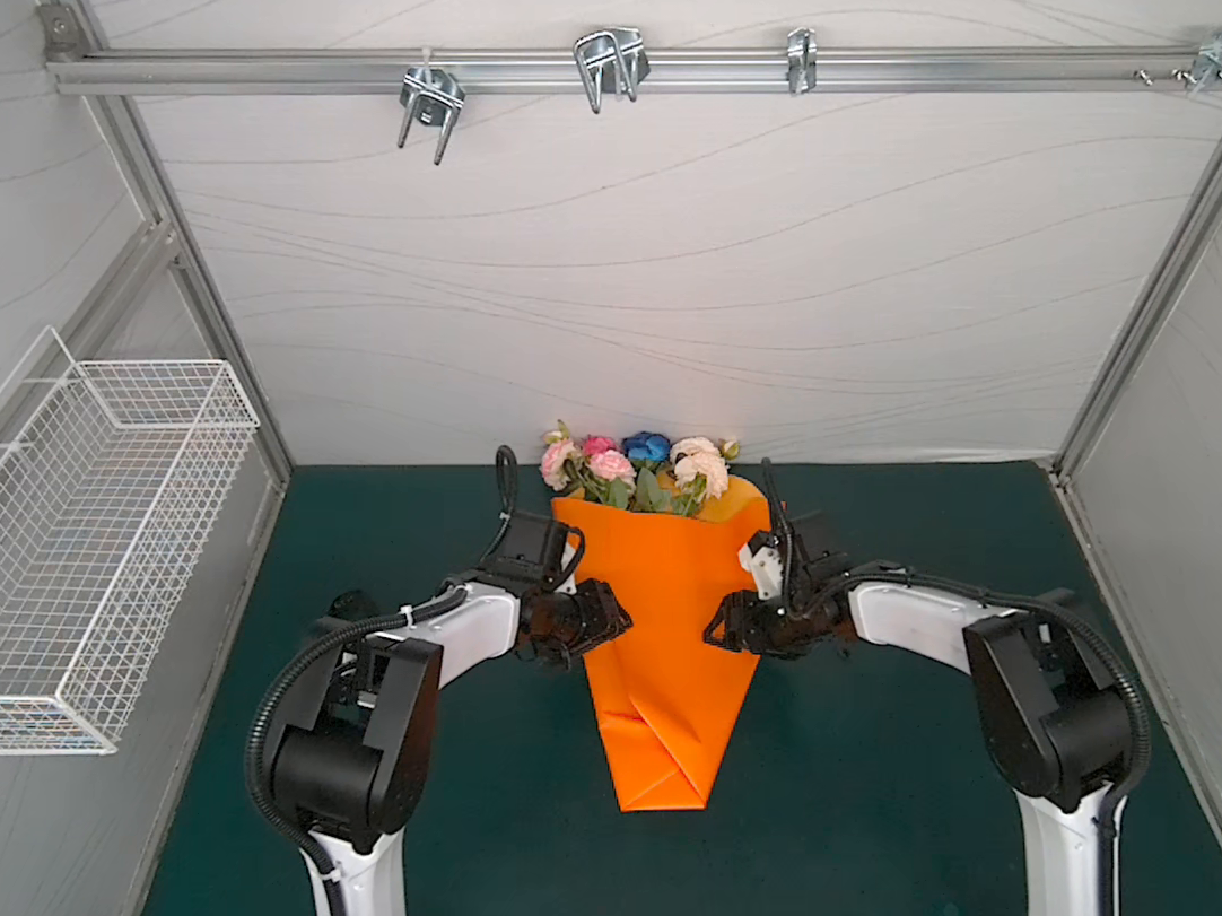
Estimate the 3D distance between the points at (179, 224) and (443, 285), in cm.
29.8
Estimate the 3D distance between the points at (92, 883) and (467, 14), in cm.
94.1
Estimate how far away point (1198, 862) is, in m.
0.88
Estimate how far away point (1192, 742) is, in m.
1.01
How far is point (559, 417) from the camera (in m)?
1.21
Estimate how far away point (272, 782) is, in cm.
53.4
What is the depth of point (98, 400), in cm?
79.9
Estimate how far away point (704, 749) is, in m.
0.94
